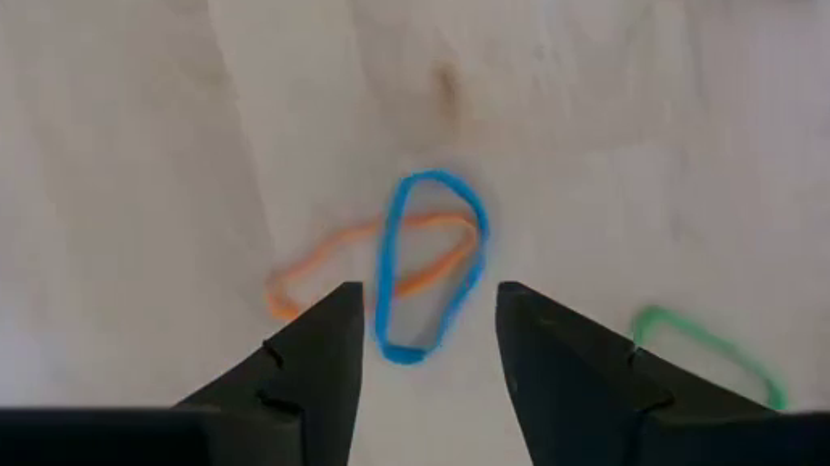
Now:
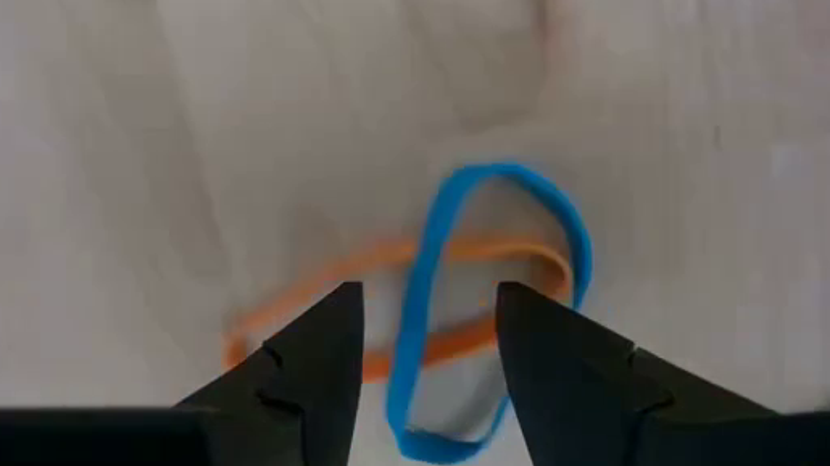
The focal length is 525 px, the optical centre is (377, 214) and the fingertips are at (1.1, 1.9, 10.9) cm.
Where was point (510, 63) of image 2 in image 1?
[431, 113]
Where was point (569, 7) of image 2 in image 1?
[462, 81]
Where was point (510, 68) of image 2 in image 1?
[431, 116]
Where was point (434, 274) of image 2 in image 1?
[396, 240]
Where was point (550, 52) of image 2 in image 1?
[455, 107]
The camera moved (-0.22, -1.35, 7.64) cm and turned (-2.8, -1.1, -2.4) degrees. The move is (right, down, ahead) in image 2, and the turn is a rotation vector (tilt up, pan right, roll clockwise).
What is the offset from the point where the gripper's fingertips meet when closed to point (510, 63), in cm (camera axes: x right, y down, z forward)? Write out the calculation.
Same point in image 1: (431, 113)
Lens distortion: small
With the camera's turn undone = (431, 113) rotated by (2.8, 1.1, 2.4) degrees = (447, 88)
Parallax in x = 447 - 510 = -63 px
Pixels from centre = 447 - 377 = 70 px
Depth = (focal length * move right - pixels from centre * move ahead) / parallax = (525 * (-0.22) - 70 * 7.64) / (-63) = (-115.5 - 534.8) / (-63) = -650.3 / (-63) = 10.3 cm
Right of the camera = (x - centre x) * depth / focal length = (510 - 377) * 10.3 / 525 = 2.6 cm
Down from the camera = (y - centre y) * depth / focal length = (63 - 214) * 10.3 / 525 = -3.0 cm
Offset = (right, down, depth) - fingertips = (2.6, -3.0, 10.3) - (1.1, 1.9, 10.9) = (1.5, -4.9, -0.6) cm
Between the fingers? no
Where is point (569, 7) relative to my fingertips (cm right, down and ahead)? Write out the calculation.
Same point in image 1: (462, 81)
Lens distortion: small
With the camera's turn undone = (462, 81) rotated by (2.8, 1.1, 2.4) degrees = (480, 57)
Parallax in x = 480 - 569 = -89 px
Pixels from centre = 480 - 377 = 103 px
Depth = (focal length * move right - pixels from centre * move ahead) / parallax = (525 * (-0.22) - 103 * 7.64) / (-89) = (-115.5 - 786.92) / (-89) = -902.42 / (-89) = 10.1 cm
Right of the camera = (x - centre x) * depth / focal length = (569 - 377) * 10.1 / 525 = 3.7 cm
Down from the camera = (y - centre y) * depth / focal length = (7 - 214) * 10.1 / 525 = -4.0 cm
Offset = (right, down, depth) - fingertips = (3.7, -4.0, 10.1) - (1.1, 1.9, 10.9) = (2.6, -5.9, -0.8) cm
Between the fingers? no
